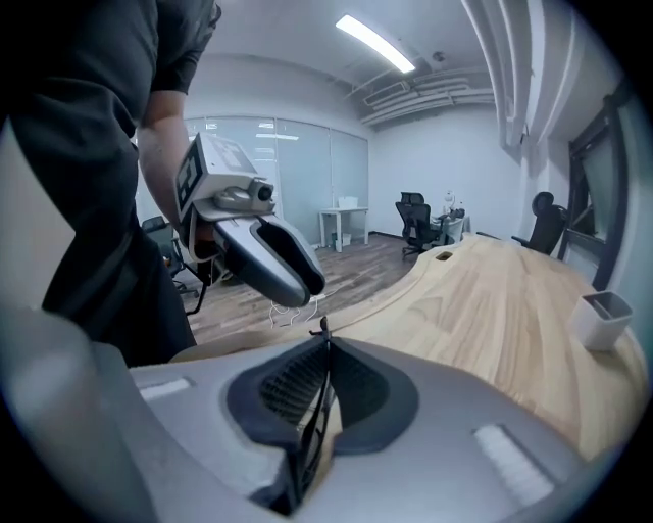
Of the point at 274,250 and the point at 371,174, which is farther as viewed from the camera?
the point at 371,174

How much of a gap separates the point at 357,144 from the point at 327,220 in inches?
81.10

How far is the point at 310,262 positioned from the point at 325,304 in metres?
1.418

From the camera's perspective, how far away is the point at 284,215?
8.959 ft

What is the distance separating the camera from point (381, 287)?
5.747 ft

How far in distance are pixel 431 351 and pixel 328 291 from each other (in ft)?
5.246

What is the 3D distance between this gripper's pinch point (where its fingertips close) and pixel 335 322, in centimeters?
12.3

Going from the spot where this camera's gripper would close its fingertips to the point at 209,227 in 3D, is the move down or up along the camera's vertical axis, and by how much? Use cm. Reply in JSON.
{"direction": "up", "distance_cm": 8.4}

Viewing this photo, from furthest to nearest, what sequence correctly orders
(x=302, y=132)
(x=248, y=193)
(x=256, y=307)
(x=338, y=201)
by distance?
(x=338, y=201) > (x=302, y=132) > (x=256, y=307) > (x=248, y=193)

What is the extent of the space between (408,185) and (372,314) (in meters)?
3.593

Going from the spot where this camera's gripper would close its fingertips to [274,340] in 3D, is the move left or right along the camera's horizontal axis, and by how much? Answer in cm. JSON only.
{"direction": "left", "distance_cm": 6.4}

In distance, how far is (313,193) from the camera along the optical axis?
2.940 metres

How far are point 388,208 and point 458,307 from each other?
12.228ft

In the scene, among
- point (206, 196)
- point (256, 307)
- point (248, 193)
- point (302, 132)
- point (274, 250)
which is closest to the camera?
point (206, 196)

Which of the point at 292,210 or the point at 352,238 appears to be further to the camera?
the point at 352,238

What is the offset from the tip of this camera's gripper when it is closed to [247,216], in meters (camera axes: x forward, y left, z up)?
(0.038, 0.075, 0.099)

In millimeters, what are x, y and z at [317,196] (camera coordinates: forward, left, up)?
(3011, 197, 1325)

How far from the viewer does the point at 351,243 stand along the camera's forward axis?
351.3 centimetres

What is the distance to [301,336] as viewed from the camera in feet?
0.644

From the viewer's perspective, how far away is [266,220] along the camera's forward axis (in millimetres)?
163

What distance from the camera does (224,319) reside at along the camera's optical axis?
1.281 meters

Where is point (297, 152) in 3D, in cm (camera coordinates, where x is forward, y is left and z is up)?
(249.5, 56.1, 202.7)

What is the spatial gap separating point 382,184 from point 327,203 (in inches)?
58.98

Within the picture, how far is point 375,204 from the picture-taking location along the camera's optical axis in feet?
12.157

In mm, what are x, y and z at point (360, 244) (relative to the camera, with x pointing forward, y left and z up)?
(3396, -748, 371)

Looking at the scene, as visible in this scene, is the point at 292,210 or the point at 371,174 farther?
the point at 371,174

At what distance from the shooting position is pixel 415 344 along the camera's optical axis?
16.8cm
